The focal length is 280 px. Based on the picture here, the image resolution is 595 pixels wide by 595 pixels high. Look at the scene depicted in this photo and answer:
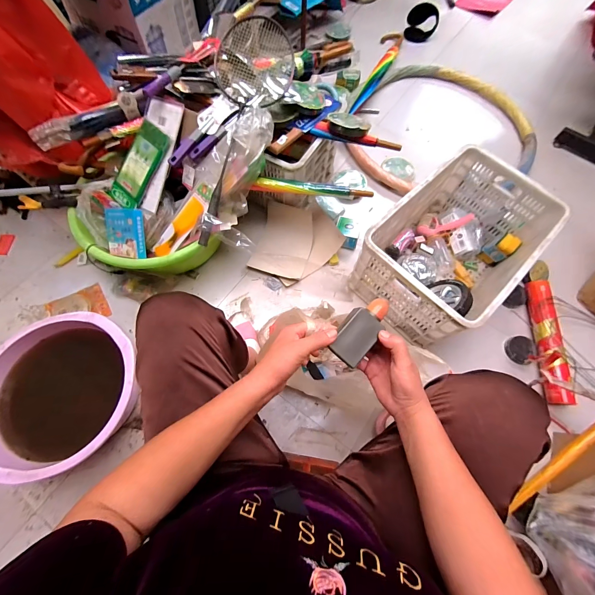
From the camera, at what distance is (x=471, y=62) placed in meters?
1.603

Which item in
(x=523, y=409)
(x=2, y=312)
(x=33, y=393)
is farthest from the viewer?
(x=2, y=312)

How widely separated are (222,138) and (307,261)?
46.4 centimetres

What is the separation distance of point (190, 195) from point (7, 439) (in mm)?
762

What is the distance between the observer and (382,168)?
112.9cm

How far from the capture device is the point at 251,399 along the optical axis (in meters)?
0.352

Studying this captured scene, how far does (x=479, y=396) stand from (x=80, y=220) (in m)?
1.059

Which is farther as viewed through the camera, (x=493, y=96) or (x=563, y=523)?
(x=493, y=96)

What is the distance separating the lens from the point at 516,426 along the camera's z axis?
35.7 centimetres

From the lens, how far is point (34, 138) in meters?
0.743

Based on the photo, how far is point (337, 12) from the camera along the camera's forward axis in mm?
1505

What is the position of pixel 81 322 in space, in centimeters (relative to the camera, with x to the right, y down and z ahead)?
(-59.4, 6.9, 77.9)

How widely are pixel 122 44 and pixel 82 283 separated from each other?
0.876 m

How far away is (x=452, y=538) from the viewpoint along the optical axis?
1.000 feet

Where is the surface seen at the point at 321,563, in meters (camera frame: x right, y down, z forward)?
(0.019, 0.211, 0.225)

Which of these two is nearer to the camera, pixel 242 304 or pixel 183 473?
pixel 183 473

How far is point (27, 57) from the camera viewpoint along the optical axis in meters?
0.733

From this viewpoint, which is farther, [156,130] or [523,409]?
[156,130]

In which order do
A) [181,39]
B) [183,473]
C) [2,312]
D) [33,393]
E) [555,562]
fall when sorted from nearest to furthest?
[183,473]
[555,562]
[33,393]
[2,312]
[181,39]

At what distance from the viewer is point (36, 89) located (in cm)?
77.3

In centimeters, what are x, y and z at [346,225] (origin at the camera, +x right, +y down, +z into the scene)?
(17.7, -26.0, 101.9)

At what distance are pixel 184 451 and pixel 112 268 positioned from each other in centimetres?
86.0

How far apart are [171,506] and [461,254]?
1.059 metres
